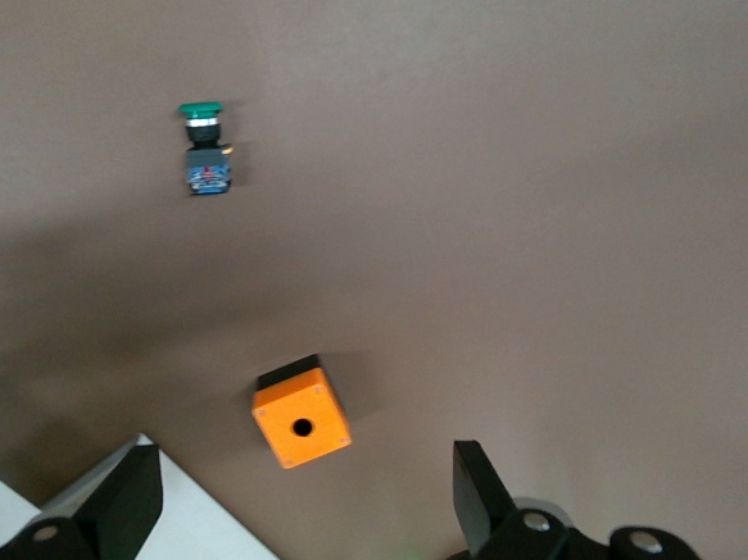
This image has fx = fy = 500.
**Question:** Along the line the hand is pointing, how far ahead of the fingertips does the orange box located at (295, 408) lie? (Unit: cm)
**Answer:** 30.4 cm

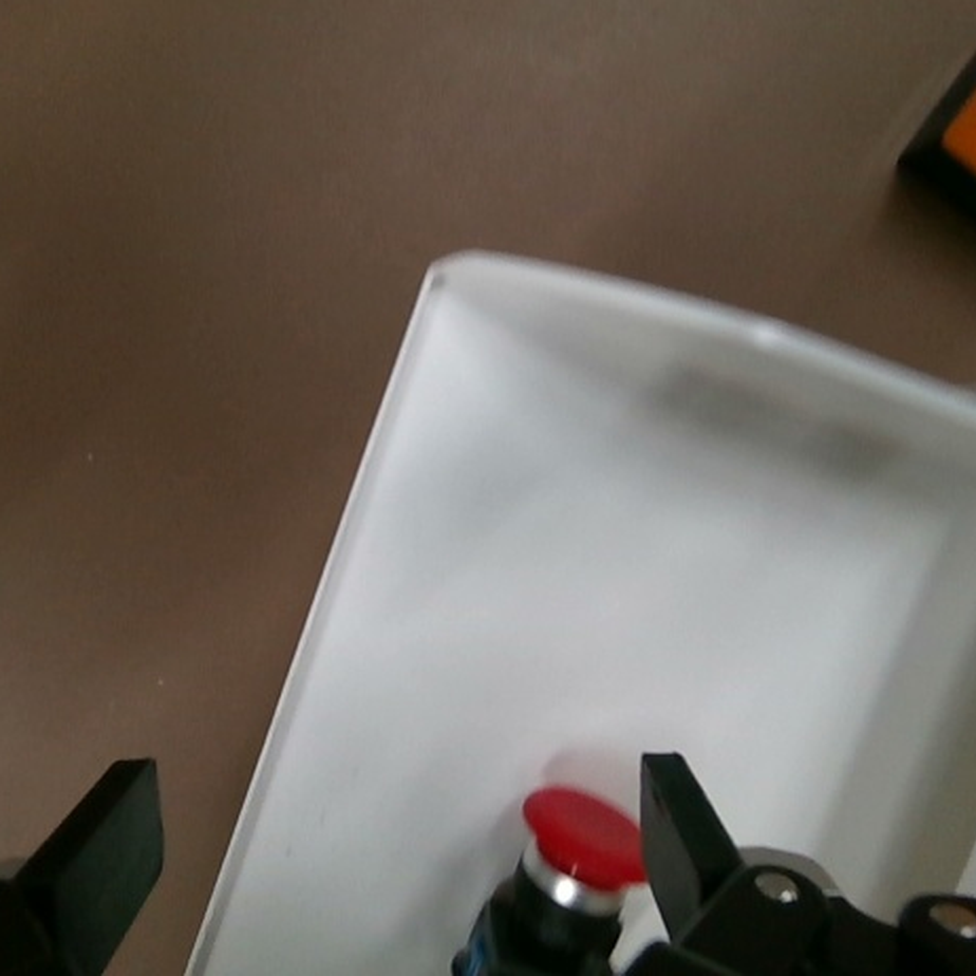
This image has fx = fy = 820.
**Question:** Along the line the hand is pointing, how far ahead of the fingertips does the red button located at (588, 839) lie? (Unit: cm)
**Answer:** 4.1 cm

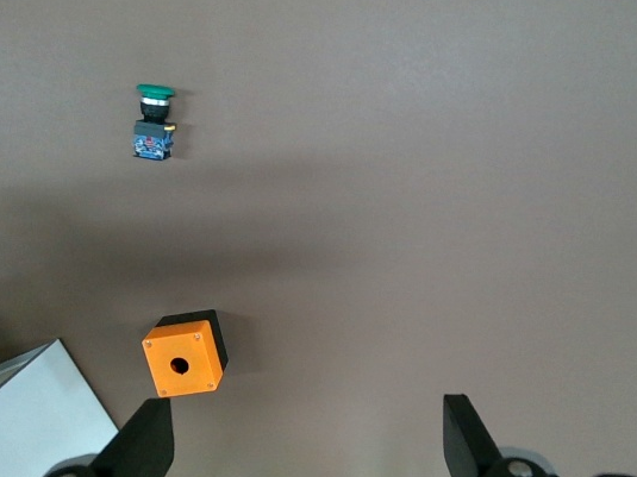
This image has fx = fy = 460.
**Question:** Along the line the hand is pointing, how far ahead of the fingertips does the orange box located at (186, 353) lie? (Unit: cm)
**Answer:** 35.9 cm

